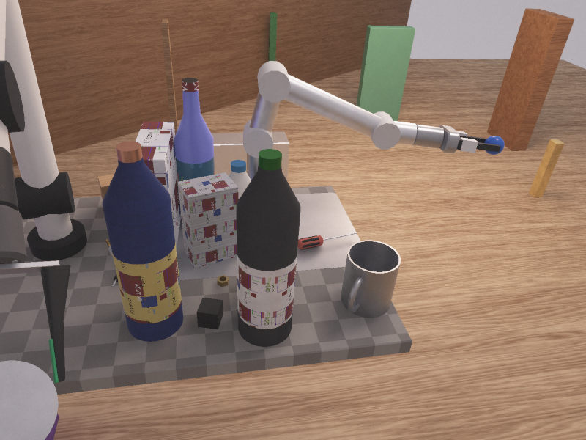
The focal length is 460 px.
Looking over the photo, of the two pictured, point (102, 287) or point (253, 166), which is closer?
point (102, 287)

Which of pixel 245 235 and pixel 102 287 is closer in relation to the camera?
pixel 245 235

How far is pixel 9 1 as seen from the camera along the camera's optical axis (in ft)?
2.236

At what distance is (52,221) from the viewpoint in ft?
2.730

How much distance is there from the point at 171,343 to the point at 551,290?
6.509 ft

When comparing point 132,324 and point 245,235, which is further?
point 132,324

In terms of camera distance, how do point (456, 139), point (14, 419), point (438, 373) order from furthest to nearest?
point (438, 373), point (456, 139), point (14, 419)

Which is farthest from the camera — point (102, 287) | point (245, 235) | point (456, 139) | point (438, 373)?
point (438, 373)

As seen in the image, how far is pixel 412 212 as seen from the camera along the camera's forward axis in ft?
8.595

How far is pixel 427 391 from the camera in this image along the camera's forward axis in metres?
1.624

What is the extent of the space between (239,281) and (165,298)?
112mm

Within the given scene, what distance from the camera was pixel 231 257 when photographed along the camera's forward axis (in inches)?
35.08

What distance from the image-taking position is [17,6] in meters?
0.697

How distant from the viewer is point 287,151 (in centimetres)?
261.9

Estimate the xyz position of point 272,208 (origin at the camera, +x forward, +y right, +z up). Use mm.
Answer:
(586, -27, 15)

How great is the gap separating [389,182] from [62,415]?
2153 millimetres

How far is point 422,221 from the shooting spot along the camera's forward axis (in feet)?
8.361

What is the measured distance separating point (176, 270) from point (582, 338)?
1.860 meters

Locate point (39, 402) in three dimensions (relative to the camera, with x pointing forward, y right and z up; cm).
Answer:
(42.5, -23.6, -17.0)

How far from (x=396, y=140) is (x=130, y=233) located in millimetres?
628

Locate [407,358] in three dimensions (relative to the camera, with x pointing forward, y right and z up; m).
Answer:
(1.744, 0.438, -0.527)

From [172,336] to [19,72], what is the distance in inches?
18.90

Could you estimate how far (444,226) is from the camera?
2.518 metres
